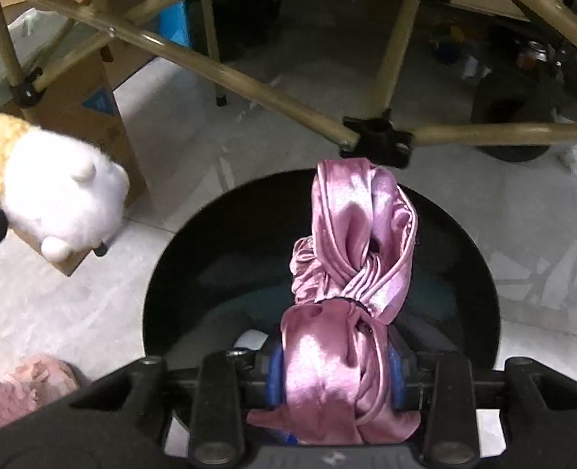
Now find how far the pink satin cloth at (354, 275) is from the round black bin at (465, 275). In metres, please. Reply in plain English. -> It comes to 0.156m.
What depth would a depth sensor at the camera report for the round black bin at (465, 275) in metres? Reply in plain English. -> The round black bin at (465, 275) sits about 0.257m away.
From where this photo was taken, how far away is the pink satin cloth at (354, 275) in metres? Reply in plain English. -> Somewhere near 0.137m.
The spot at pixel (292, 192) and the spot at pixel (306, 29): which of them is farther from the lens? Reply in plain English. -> It would be the spot at pixel (306, 29).
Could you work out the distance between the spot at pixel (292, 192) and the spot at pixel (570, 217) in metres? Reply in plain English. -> Straight line: 0.586m.
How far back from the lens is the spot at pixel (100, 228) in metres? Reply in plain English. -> Its depth is about 0.176m.
